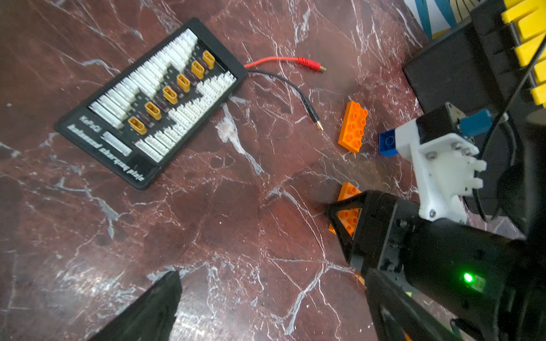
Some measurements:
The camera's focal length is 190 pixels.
**Question:** The gripper should point straight at the orange brick at [351, 134]. How far must it move in each in-plane direction? I need it in millimeters. Positive means right and up.
**Answer:** +110, +10

**Question:** hmm, the small blue lego brick at [387, 142]... left of my hand or right?
**Answer:** right

**Question:** How much more forward travel do the fingers need to be level with the small blue lego brick at [387, 142]? I need it in millimeters.
**Answer:** 215

